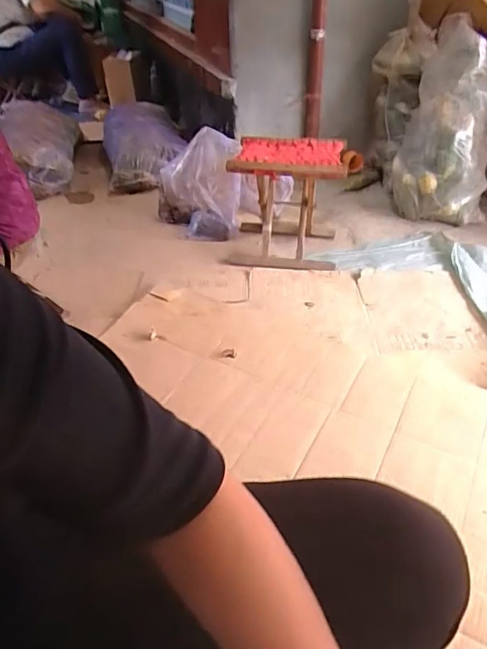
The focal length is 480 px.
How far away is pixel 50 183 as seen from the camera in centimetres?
193.5

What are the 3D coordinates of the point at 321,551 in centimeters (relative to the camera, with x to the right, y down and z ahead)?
(6.1, 17.8, 37.6)

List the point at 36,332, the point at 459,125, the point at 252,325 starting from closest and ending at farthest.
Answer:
the point at 36,332, the point at 252,325, the point at 459,125

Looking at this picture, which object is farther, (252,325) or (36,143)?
(36,143)

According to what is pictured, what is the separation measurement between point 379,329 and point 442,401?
0.282m

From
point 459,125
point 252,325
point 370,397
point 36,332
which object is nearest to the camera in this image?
point 36,332

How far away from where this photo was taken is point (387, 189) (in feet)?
6.467

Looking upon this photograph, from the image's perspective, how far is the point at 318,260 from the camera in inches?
59.93

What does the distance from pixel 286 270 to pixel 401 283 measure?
0.343m

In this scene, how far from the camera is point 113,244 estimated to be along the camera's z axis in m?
1.725

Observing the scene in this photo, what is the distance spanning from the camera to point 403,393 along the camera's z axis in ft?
3.387

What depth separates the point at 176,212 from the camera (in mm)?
1708

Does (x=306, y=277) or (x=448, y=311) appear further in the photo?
(x=306, y=277)

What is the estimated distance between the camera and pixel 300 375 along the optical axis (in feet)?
3.538

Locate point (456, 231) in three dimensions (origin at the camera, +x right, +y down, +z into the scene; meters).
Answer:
(0.763, -0.335, 1.723)

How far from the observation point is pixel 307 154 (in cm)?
148.4

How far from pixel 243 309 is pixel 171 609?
3.222 feet

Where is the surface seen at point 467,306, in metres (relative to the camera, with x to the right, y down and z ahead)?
(0.601, -0.048, 1.294)

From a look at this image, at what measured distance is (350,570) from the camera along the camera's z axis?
0.367 metres

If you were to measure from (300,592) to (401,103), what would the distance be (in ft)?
7.032

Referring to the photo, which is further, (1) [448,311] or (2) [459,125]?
(2) [459,125]

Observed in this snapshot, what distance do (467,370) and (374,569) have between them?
2.770 ft

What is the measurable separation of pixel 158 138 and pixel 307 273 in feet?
3.553
